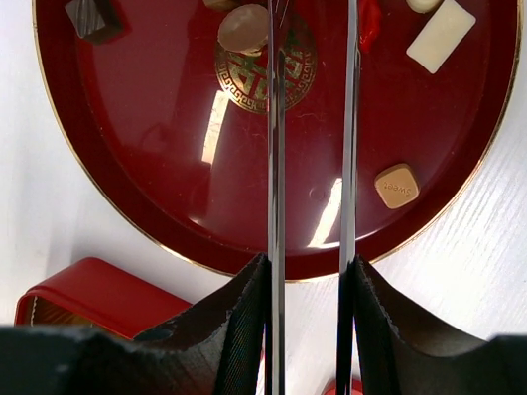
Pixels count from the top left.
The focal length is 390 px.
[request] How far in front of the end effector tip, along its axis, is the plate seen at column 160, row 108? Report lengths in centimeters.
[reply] 14.9cm
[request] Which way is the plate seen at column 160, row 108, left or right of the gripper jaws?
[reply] Left
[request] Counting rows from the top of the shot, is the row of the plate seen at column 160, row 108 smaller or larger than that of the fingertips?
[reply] Smaller
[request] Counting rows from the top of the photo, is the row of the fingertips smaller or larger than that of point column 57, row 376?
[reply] Smaller
